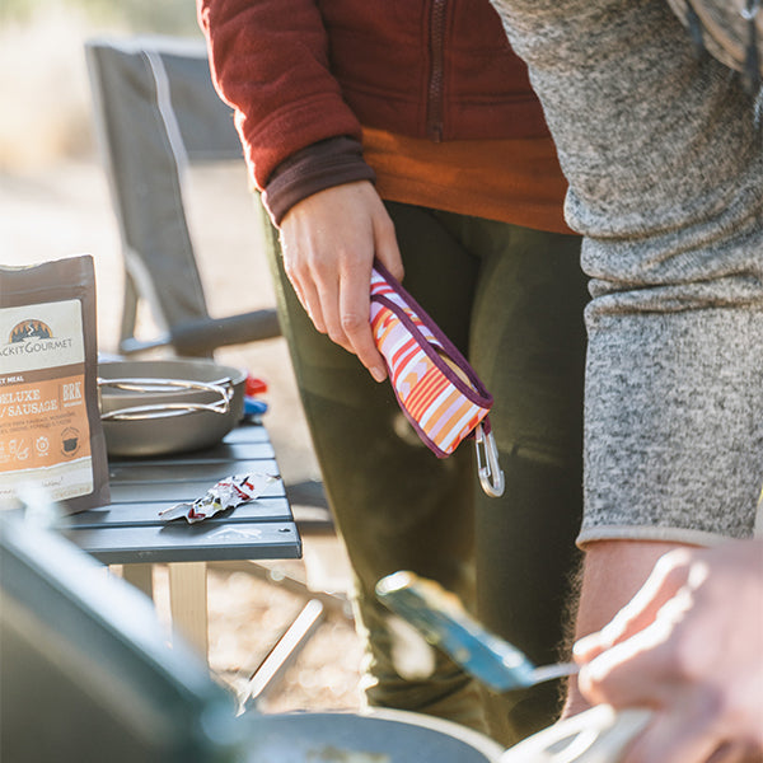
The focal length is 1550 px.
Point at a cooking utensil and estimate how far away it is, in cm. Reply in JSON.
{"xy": [463, 635], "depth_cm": 88.4}
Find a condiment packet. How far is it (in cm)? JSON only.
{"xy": [221, 497], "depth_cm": 142.4}
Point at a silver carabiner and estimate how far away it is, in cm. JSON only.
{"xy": [488, 463], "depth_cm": 126.3}
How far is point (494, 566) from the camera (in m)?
1.532
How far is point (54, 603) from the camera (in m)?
0.718
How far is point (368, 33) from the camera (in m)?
1.454
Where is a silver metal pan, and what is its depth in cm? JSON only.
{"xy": [168, 405], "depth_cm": 160.2}
